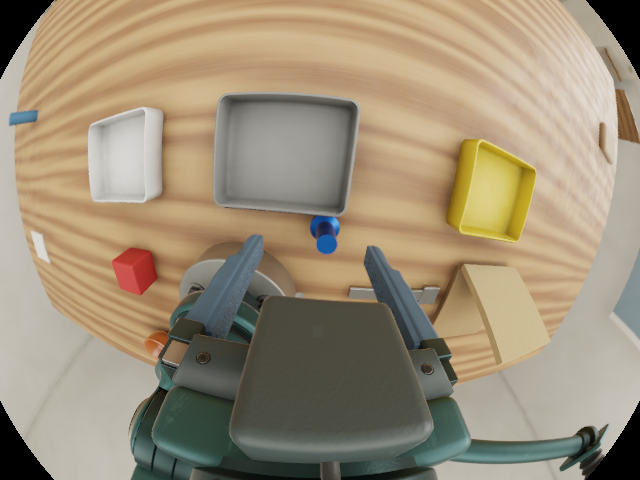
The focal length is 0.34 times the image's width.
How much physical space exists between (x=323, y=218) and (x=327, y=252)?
0.044 m

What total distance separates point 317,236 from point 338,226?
40 mm

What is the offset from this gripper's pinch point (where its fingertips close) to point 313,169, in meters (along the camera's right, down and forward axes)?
(-0.002, -0.079, 0.043)

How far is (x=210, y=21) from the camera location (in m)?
0.135

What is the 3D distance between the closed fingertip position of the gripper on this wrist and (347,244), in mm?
88

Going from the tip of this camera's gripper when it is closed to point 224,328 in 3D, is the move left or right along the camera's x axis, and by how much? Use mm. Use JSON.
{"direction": "left", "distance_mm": 39}

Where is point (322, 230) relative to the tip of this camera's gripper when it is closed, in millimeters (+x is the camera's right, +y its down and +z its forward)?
(6, -17, 31)

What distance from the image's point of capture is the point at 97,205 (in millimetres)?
215

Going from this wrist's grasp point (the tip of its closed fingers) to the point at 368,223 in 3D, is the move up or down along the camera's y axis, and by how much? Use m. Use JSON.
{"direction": "up", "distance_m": 0.026}

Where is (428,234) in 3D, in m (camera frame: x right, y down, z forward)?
(0.135, -0.007, 0.246)

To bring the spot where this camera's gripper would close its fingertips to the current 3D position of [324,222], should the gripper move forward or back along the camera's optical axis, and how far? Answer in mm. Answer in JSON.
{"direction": "forward", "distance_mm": 51}

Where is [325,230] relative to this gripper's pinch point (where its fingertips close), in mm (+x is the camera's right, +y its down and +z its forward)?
(9, -16, 29)

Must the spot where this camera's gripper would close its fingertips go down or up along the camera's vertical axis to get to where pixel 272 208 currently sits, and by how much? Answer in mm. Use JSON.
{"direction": "up", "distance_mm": 37}

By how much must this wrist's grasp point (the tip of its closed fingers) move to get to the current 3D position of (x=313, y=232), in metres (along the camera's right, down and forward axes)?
(-0.003, -0.016, 0.061)

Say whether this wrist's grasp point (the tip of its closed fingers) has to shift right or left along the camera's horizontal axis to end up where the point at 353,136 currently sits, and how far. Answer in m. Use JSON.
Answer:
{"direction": "right", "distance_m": 0.034}

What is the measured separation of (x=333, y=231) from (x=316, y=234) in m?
0.017

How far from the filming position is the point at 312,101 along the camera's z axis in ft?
0.569

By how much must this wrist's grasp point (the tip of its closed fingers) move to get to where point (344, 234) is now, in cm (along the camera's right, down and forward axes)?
(3.2, -1.4, 7.5)

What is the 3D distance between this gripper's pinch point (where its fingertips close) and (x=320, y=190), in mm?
78

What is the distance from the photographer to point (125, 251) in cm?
22.8
